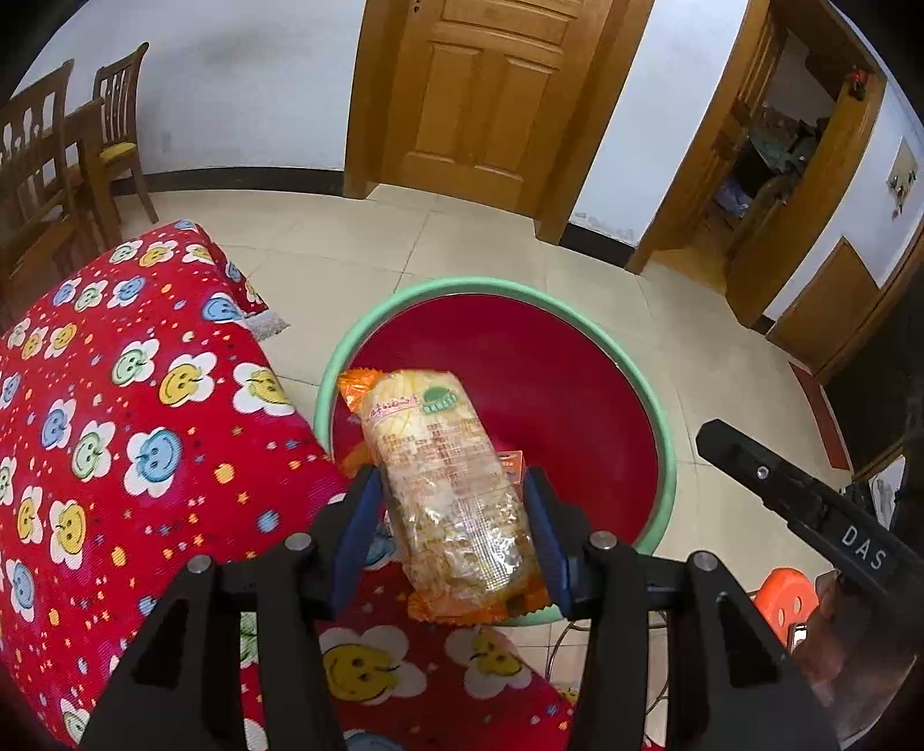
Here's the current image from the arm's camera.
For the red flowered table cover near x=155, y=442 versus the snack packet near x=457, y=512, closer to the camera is the snack packet.
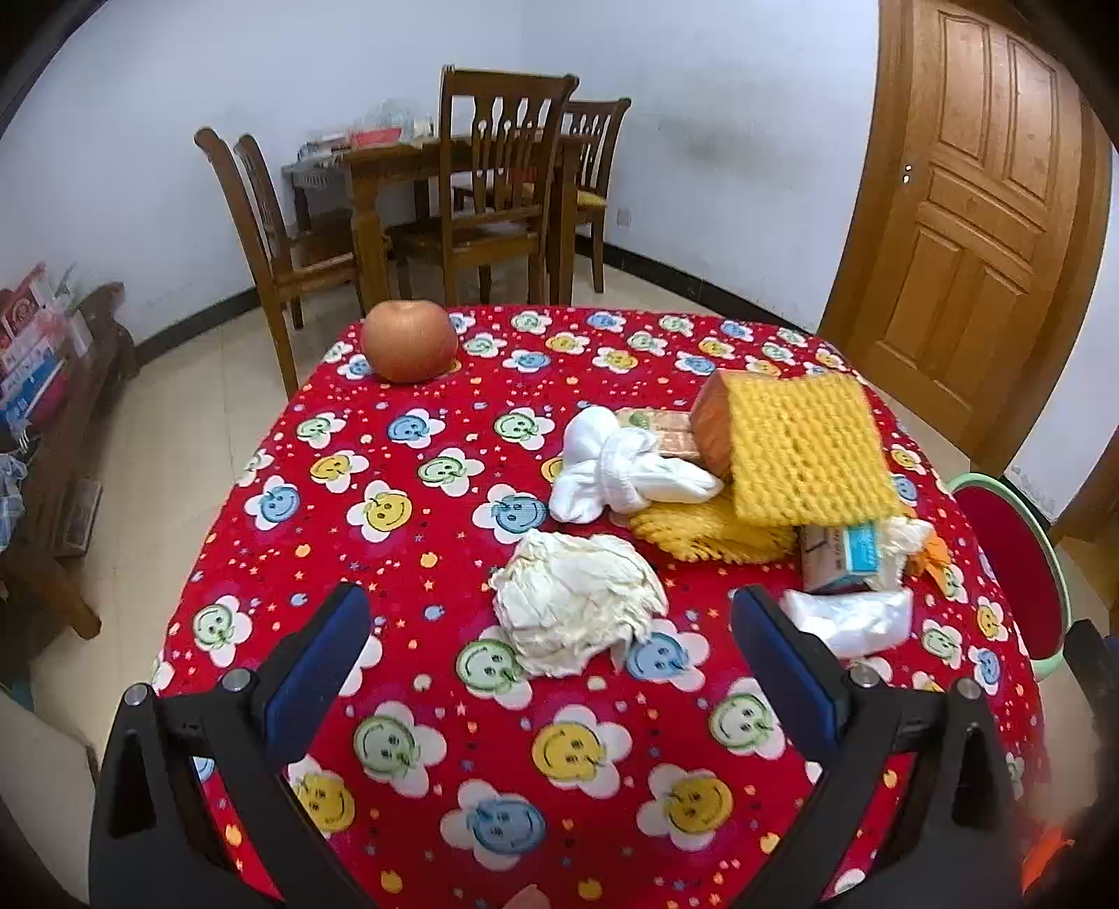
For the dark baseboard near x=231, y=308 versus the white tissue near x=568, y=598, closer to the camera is the white tissue.
